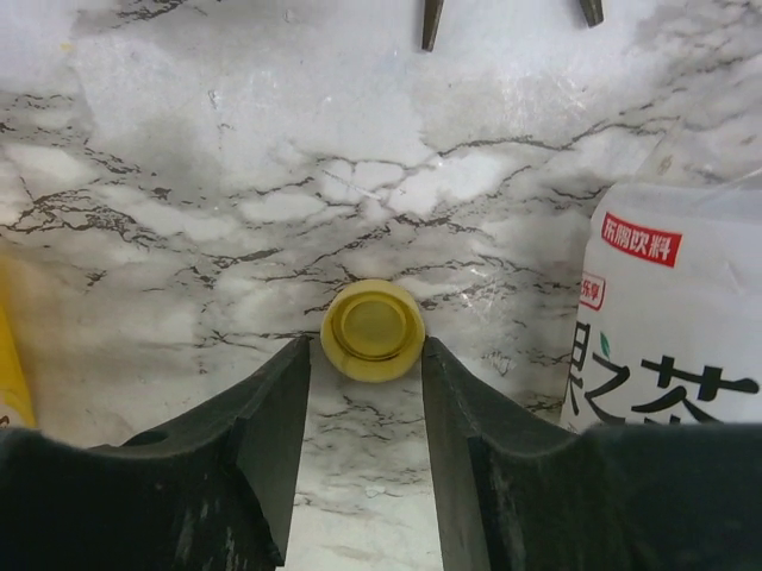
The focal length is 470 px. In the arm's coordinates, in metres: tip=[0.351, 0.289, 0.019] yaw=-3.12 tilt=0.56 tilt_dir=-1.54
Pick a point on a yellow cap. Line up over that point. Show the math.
Yellow cap: pixel (372, 332)
Where the gripper would land: (366, 349)
Error right in the image ≈ 0.002 m
Error up in the image ≈ 0.006 m
Image right, in the arm's axes = (cos(yaw), sin(yaw)) = (cos(-3.12), sin(-3.12)) = (-1.000, -0.022)
Image up, in the arm's axes = (-sin(yaw), cos(yaw)) = (0.022, -1.000)
Move = error right × image right + error up × image up = 0.002 × (-1.000, -0.022) + 0.006 × (0.022, -1.000) = (-0.002, -0.006) m
Goal = tip + move = (0.351, 0.289) + (-0.002, -0.006) = (0.349, 0.283) m
Distance to move = √((-0.002)² + (-0.006)²) = 0.006 m
Lined up before the move (within 0.02 m)? 0.006 < 0.02, so yes
